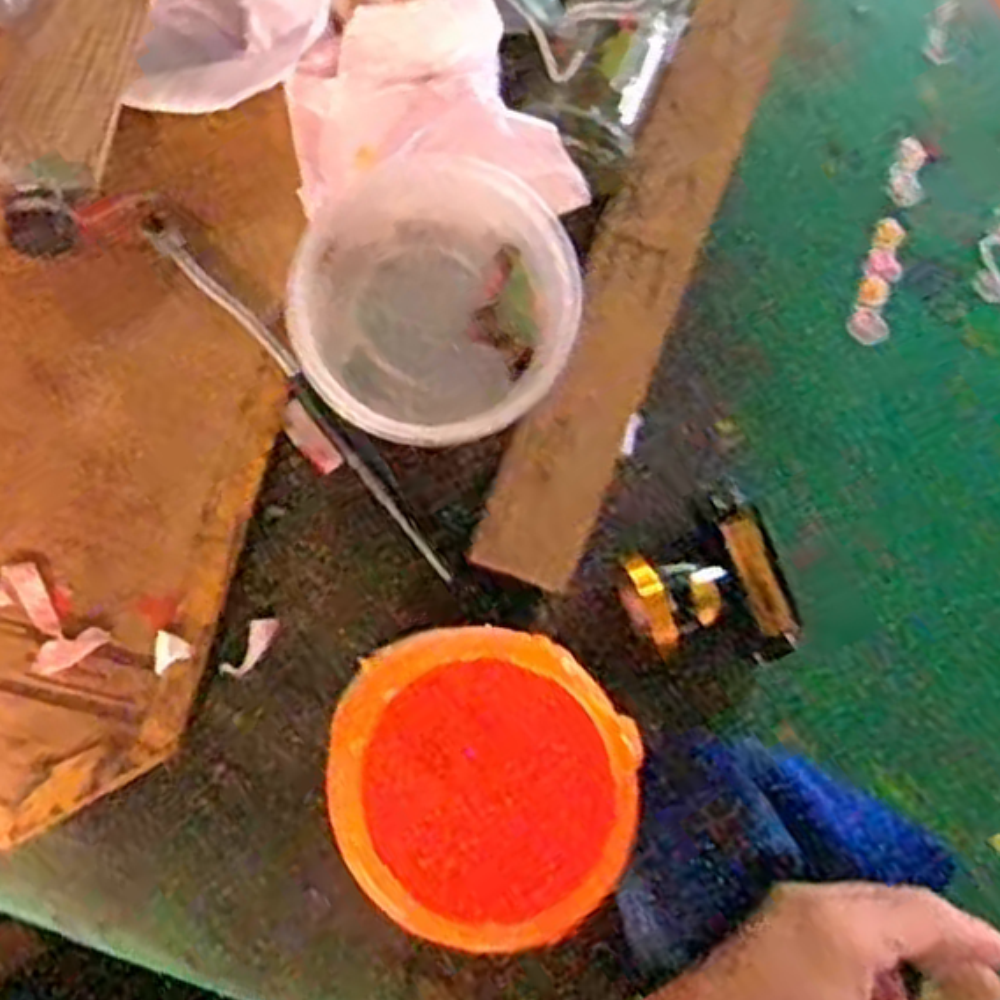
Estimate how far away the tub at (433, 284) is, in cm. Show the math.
Edges: (285, 301), (584, 301)
Real span ≈ 12.5 cm
Span in pixels = 584 - 285 = 299 px
Focal length ≈ 1190 px
Distance = focal length · real span / span in pixels = 1190 · 12.5 / 299 = 49.7 cm
